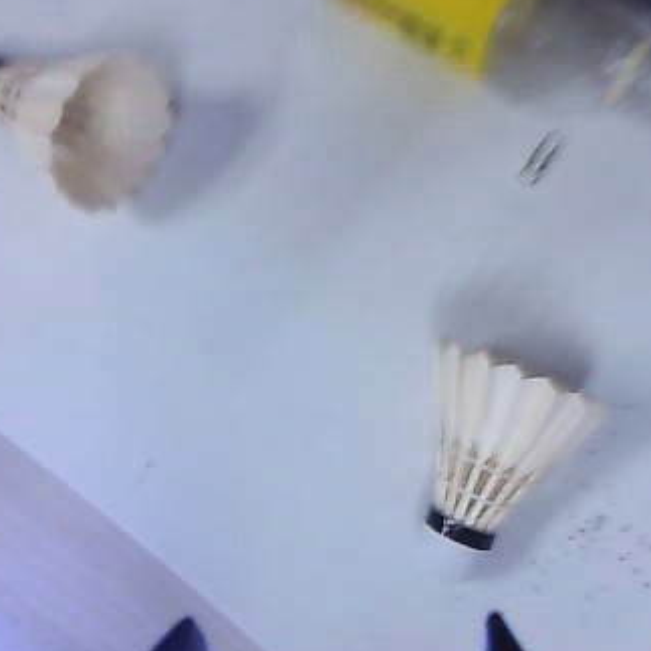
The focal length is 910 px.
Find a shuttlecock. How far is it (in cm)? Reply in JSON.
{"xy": [89, 117], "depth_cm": 36.8}
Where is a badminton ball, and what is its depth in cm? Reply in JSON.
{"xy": [510, 420], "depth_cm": 32.3}
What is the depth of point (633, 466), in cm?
36.5
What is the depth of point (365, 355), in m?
0.374
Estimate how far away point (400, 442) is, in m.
0.365
